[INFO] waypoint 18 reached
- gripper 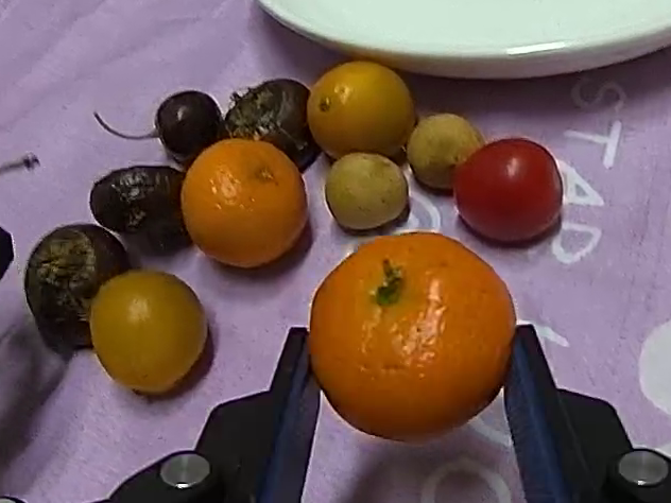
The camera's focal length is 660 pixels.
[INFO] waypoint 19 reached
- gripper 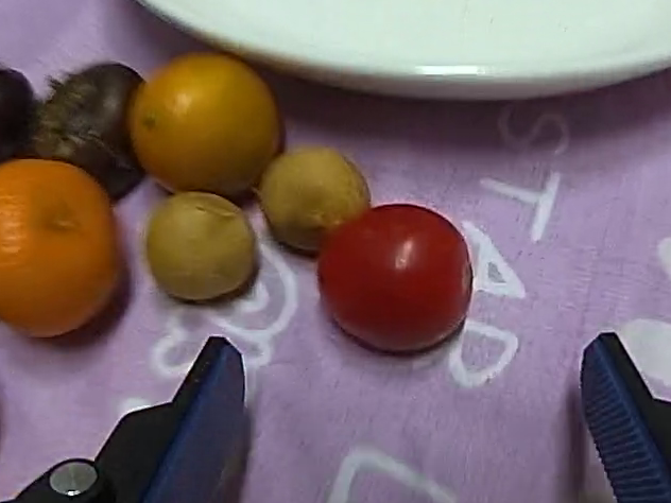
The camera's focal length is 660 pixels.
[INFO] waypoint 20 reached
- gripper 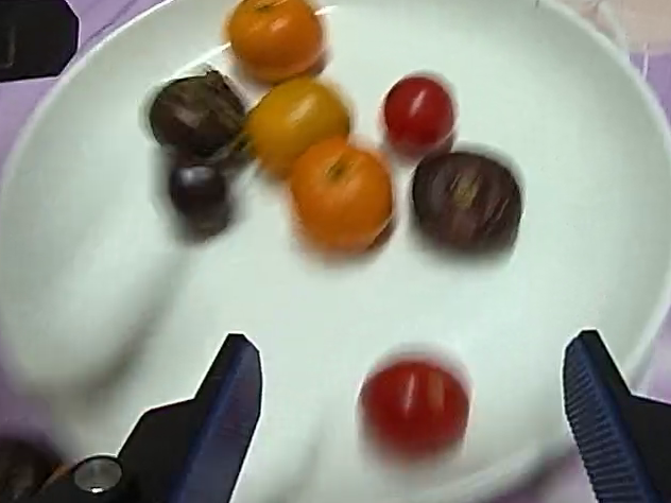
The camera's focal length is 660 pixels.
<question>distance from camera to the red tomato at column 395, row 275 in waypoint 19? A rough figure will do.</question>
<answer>Judging by eye, the red tomato at column 395, row 275 in waypoint 19 is 13 cm from the camera.</answer>
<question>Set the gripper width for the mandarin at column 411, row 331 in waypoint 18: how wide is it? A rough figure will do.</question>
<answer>The mandarin at column 411, row 331 in waypoint 18 is approximately 3 cm in width.</answer>
